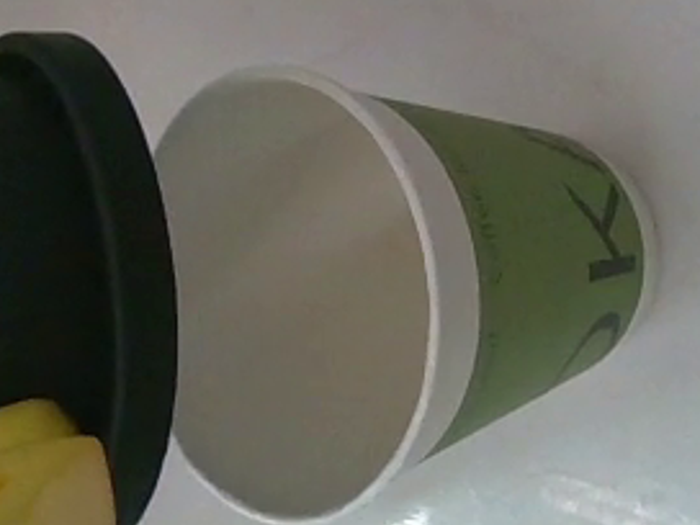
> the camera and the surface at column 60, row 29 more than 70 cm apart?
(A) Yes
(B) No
(B) No
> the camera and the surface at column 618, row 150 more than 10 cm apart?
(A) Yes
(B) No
(A) Yes
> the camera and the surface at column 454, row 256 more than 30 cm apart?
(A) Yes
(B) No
(B) No
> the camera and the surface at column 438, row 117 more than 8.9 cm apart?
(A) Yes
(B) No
(A) Yes
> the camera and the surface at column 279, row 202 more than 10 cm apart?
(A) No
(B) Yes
(B) Yes
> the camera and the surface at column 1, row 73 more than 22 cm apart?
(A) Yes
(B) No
(B) No
